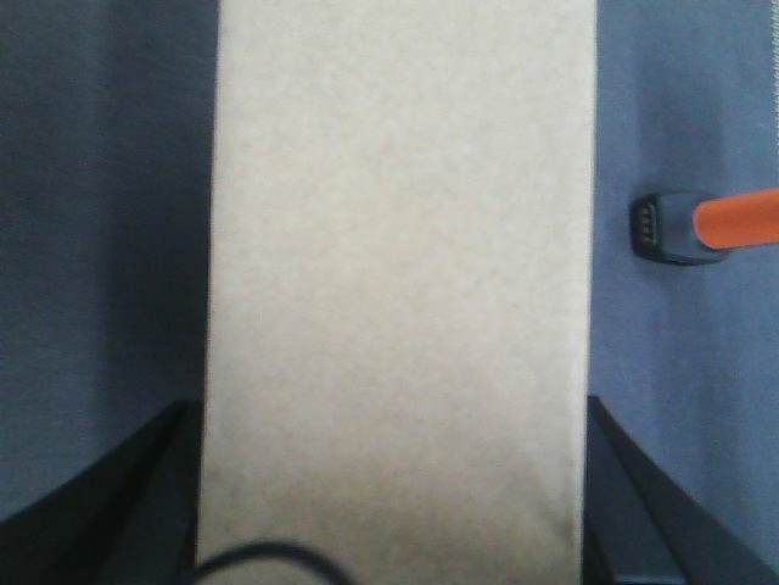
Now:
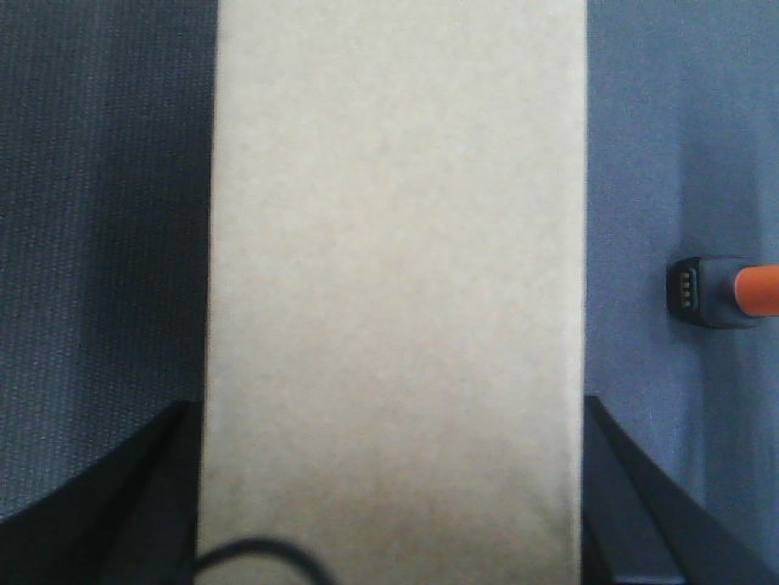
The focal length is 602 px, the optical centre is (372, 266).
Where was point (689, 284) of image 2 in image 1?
[648, 220]
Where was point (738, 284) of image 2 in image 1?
[698, 217]
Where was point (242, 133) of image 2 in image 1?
moved
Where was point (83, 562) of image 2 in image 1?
on the gripper
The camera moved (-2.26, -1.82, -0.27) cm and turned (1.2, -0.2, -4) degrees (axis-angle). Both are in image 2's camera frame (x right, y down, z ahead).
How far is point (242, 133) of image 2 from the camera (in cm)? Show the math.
Match in image 1: it moved, so can't triangulate
Estimated depth ≈ 7.8 cm
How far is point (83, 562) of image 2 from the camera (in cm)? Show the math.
Match in image 1: it moves with the camera, so can't triangulate
Estimated depth ≈ 6.4 cm
